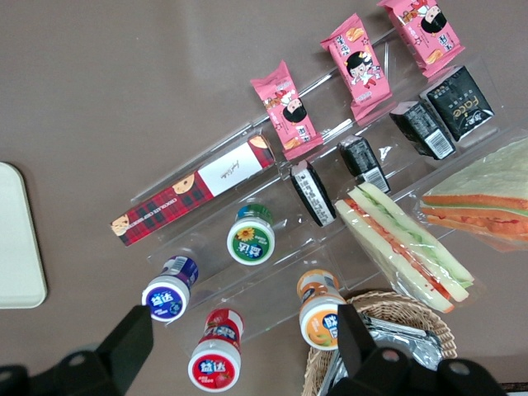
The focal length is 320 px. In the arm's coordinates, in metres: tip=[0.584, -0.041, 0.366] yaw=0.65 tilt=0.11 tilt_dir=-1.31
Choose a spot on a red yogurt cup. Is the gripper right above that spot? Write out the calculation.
Red yogurt cup: pixel (217, 362)
Where the gripper would land: (271, 181)
Error right in the picture: about -0.053 m
Error up in the picture: about -0.153 m
Picture right, in the arm's axes = (cos(yaw), sin(yaw)) = (cos(0.65), sin(0.65)) = (0.796, 0.605)
Picture up, in the arm's axes = (-sin(yaw), cos(yaw)) = (-0.605, 0.796)
Move = error right * picture right + error up * picture up = -0.053 * (0.796, 0.605) + (-0.153) * (-0.605, 0.796) = (0.050, -0.154) m
Goal = tip + move = (0.584, -0.041) + (0.050, -0.154) = (0.634, -0.195) m
Length of the move = sqrt(0.050^2 + (-0.154)^2) = 0.162 m
Lined up (within 0.02 m)? 0.162 >= 0.02, so no
